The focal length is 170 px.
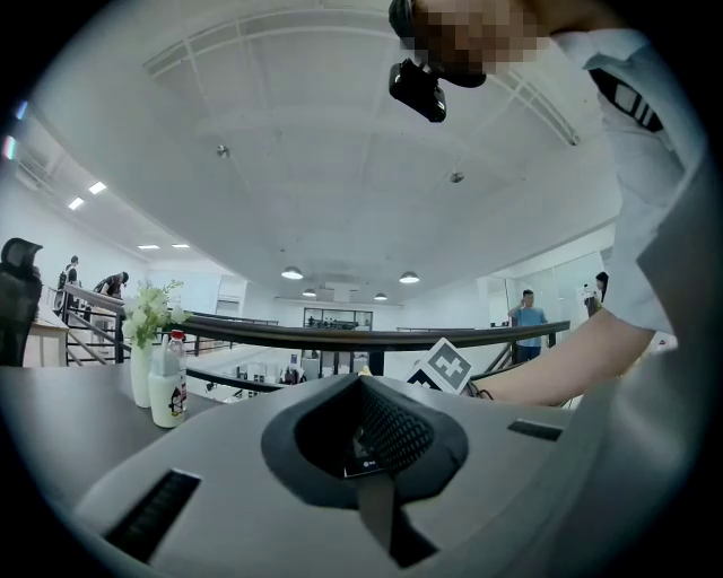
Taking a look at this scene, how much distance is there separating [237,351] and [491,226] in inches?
262.54

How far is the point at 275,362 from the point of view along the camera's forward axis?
6695mm

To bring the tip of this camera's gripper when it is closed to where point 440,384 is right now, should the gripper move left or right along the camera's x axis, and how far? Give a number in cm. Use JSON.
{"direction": "right", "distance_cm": 9.0}

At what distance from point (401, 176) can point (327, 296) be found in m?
4.95

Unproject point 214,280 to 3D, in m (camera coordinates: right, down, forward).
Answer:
(-4.714, -0.236, 4.429)

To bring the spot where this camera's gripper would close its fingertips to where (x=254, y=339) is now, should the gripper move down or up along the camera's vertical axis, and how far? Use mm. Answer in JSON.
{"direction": "down", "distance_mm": 133}

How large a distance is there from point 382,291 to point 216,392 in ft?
21.95

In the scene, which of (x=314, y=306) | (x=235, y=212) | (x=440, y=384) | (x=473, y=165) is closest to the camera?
(x=440, y=384)

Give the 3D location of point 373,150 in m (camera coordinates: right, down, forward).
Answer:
(0.185, -2.109, 2.178)

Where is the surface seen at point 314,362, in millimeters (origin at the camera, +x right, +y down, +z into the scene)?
(-2257, 3645, 7654)

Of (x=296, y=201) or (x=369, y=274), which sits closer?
(x=296, y=201)

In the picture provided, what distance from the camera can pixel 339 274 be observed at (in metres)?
6.72

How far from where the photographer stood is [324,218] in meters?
3.79

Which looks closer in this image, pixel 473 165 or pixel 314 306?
pixel 473 165

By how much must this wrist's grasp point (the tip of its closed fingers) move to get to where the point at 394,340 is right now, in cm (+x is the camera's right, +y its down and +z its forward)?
(11.9, 14.6, 51.0)

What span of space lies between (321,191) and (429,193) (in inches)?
83.10

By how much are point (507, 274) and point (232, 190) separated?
652.7 centimetres

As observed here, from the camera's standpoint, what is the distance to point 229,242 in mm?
3021

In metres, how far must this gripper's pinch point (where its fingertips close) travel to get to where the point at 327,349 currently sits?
0.53

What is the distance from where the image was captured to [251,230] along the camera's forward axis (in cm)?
353.3

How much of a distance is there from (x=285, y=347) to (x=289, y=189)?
3.36 metres

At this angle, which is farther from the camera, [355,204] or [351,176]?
[355,204]

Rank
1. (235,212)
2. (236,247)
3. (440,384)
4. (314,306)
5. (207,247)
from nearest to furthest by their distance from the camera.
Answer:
1. (440,384)
2. (207,247)
3. (235,212)
4. (236,247)
5. (314,306)

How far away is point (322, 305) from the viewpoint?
21.631ft

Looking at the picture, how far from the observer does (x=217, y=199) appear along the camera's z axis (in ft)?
7.47

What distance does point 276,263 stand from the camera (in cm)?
522.1

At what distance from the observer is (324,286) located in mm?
6374
